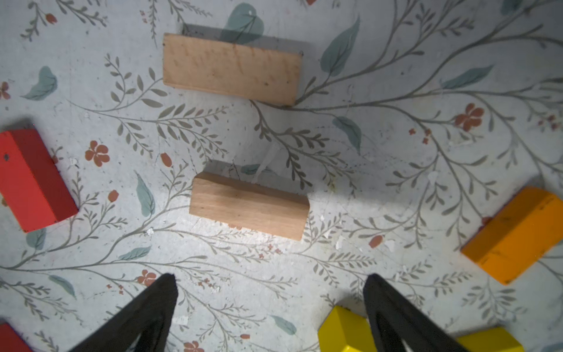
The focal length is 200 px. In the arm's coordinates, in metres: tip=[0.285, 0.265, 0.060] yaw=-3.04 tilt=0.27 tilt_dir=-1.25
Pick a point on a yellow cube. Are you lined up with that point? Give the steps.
Yellow cube: pixel (344, 331)
Spot straight below the gripper: (273, 230)
Gap right in the picture ≈ 0.051 m
Gap up in the picture ≈ -0.062 m
Picture right, in the arm's axes = (cos(yaw), sin(yaw)) = (cos(-3.04), sin(-3.04)) = (-0.995, -0.101)
Picture up, in the arm's axes = (-sin(yaw), cos(yaw)) = (0.101, -0.995)
Move = gap right * picture right + gap up * picture up = 0.051 * (-0.995, -0.101) + (-0.062) * (0.101, -0.995) = (-0.057, 0.057) m
Target = tip + move = (0.285, 0.265) + (-0.057, 0.057) = (0.228, 0.322) m
Distance to move = sqrt((-0.057)^2 + 0.057^2) = 0.081 m
Lined up (within 0.02 m)? 0.081 >= 0.02, so no
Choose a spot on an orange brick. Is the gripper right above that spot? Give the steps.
Orange brick: pixel (505, 250)
Spot straight below the gripper: (273, 230)
Gap right in the picture ≈ 0.149 m
Gap up in the picture ≈ -0.003 m
Picture right, in the arm's axes = (cos(yaw), sin(yaw)) = (cos(-3.04), sin(-3.04)) = (-0.995, -0.101)
Picture up, in the arm's axes = (-sin(yaw), cos(yaw)) = (0.101, -0.995)
Move = gap right * picture right + gap up * picture up = 0.149 * (-0.995, -0.101) + (-0.003) * (0.101, -0.995) = (-0.149, -0.012) m
Target = tip + move = (0.285, 0.265) + (-0.149, -0.012) = (0.136, 0.253) m
Distance to move = sqrt((-0.149)^2 + (-0.012)^2) = 0.149 m
Lined up (within 0.02 m)? 0.149 >= 0.02, so no
